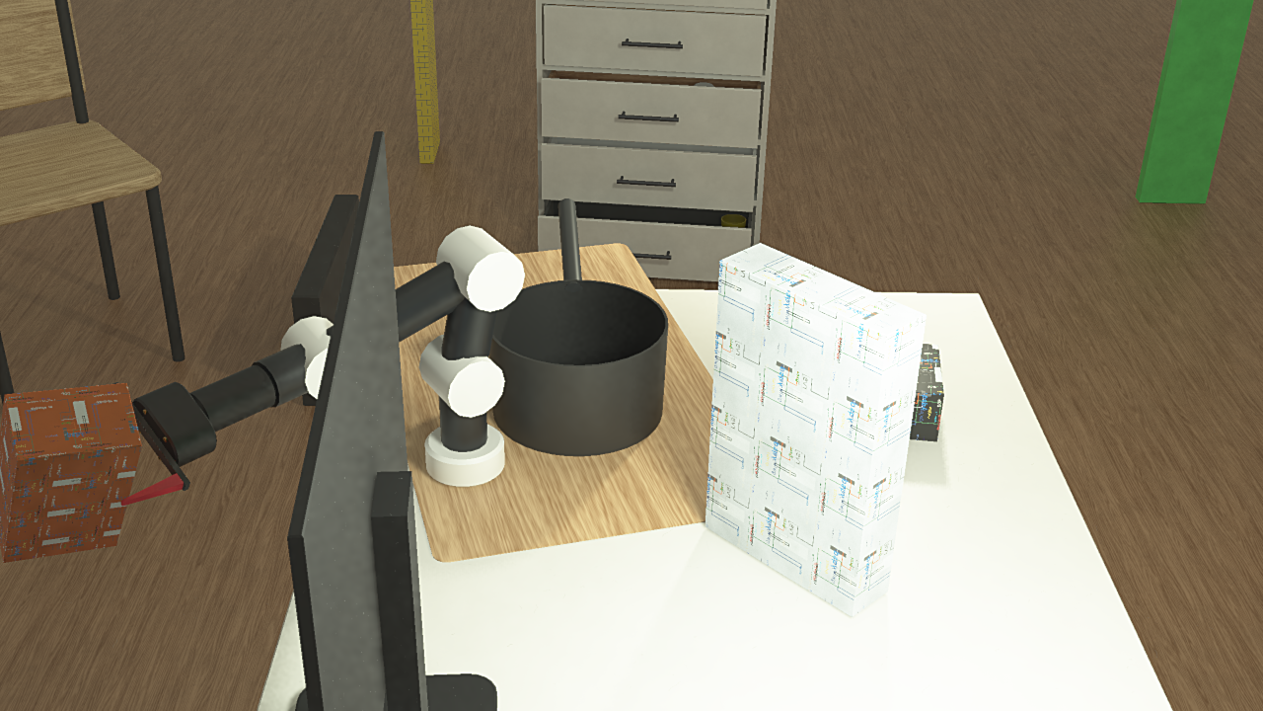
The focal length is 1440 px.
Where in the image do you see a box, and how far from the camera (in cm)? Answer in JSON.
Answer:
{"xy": [65, 469], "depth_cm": 121.8}

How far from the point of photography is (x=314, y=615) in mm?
737

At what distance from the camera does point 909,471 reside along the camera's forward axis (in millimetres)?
1556

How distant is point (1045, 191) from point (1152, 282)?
1.982 ft

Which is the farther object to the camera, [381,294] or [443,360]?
[443,360]

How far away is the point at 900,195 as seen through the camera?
421.8 centimetres

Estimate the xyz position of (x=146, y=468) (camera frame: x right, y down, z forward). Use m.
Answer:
(-0.989, 0.230, 2.939)

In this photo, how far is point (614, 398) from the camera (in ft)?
5.044

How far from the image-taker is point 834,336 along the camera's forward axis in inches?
48.71

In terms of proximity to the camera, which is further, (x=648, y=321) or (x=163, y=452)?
(x=648, y=321)

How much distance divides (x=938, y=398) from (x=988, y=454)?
84 mm

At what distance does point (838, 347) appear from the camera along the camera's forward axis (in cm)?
123.8

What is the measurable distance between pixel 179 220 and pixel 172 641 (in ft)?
5.809

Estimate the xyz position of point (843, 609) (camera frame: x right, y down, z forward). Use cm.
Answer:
(19.8, 23.8, 134.9)

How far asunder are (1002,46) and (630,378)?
14.174 ft

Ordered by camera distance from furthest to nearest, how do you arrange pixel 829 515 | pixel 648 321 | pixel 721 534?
1. pixel 648 321
2. pixel 721 534
3. pixel 829 515

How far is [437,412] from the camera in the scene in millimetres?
1638

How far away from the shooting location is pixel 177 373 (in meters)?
3.264
